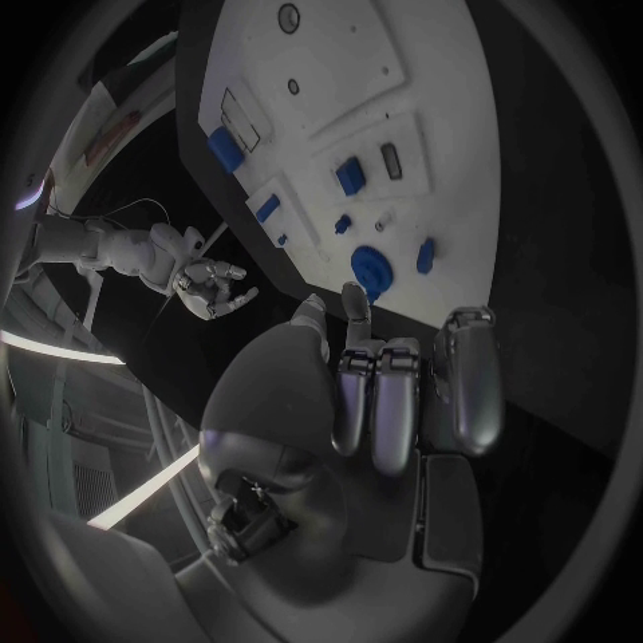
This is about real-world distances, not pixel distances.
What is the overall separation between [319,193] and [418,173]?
5.35 inches

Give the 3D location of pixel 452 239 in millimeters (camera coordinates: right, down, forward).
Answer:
(116, -61, 134)

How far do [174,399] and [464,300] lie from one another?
5.157 ft

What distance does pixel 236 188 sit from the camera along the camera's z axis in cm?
36.7

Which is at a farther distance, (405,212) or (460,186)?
(405,212)

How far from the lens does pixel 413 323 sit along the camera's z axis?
0.920 feet

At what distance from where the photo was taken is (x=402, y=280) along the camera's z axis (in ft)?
0.752

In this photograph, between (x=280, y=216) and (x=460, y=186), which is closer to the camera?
(x=460, y=186)

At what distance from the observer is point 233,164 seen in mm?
230

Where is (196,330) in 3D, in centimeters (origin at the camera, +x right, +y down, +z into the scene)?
(-88.6, 3.8, 109.3)

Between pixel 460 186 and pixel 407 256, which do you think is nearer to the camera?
pixel 460 186

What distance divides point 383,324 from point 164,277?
0.470m

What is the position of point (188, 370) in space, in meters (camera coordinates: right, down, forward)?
(-0.967, 0.269, 1.081)

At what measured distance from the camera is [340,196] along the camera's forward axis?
0.602ft

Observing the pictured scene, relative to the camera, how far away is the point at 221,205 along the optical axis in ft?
1.677

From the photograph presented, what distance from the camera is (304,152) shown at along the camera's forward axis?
0.173 meters

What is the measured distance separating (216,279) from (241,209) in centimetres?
20.4

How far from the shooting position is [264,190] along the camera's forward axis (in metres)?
0.260

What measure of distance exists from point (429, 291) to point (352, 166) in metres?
0.148

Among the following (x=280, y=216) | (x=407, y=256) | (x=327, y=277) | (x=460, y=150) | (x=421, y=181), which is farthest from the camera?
(x=327, y=277)

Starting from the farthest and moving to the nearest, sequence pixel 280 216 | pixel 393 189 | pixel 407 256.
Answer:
pixel 280 216
pixel 407 256
pixel 393 189

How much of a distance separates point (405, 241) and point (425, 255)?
3.6 centimetres

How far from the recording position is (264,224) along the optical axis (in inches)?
14.01
